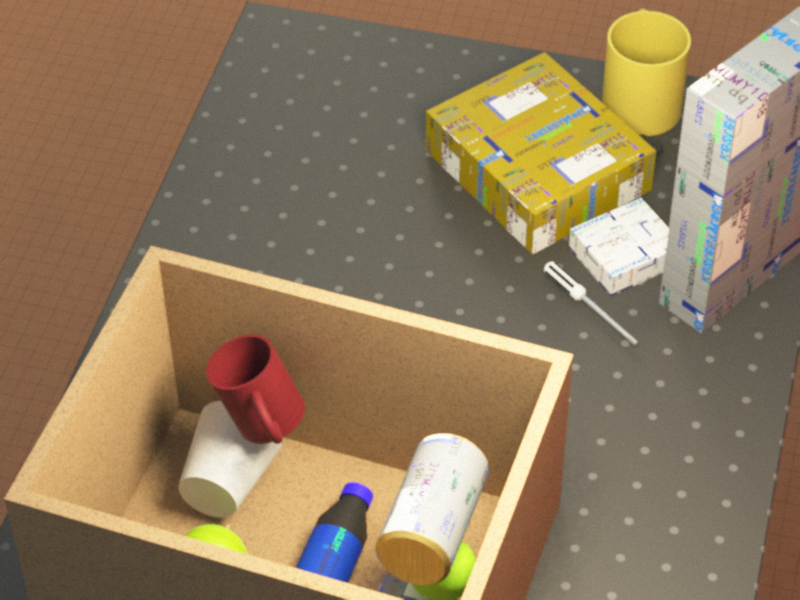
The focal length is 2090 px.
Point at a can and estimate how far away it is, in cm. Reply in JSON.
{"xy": [432, 509], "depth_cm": 173.6}
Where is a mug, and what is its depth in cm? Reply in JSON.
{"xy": [255, 389], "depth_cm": 186.5}
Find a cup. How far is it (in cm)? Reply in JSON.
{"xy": [222, 464], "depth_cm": 192.3}
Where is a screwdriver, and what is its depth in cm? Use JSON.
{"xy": [579, 294], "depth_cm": 214.2}
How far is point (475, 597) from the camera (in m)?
1.654
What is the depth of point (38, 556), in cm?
177.1
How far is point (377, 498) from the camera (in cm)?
198.5
